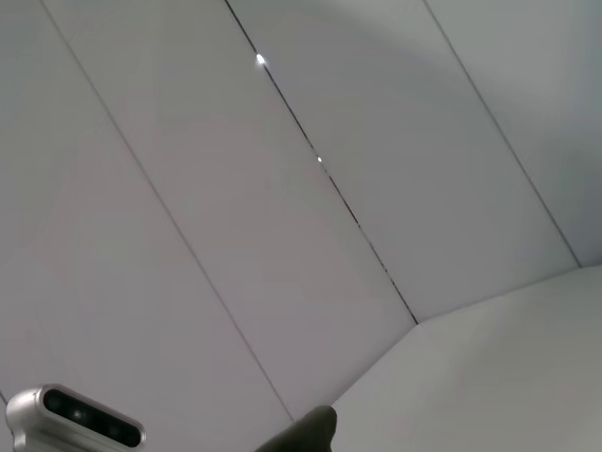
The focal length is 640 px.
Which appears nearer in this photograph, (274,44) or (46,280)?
(46,280)

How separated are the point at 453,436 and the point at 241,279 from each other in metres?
0.558

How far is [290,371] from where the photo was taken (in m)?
1.199

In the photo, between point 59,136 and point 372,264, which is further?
point 372,264

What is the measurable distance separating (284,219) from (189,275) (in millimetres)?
257

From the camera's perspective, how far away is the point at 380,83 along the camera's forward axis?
49.58 inches

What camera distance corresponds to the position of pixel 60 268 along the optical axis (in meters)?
1.031

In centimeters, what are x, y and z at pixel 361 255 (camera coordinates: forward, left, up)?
(139.9, -13.3, -6.4)

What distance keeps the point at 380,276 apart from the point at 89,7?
0.802 metres

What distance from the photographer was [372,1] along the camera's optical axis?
3.980ft

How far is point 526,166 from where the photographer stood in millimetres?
1118

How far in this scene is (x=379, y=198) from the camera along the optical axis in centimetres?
135.3

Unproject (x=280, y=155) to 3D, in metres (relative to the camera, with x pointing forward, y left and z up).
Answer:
(1.374, 0.044, 0.151)

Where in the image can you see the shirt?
(302,449)

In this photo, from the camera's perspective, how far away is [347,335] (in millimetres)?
1305

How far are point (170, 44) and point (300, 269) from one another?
1.745 ft

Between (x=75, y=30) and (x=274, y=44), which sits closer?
(x=75, y=30)

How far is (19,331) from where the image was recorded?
96.1 cm
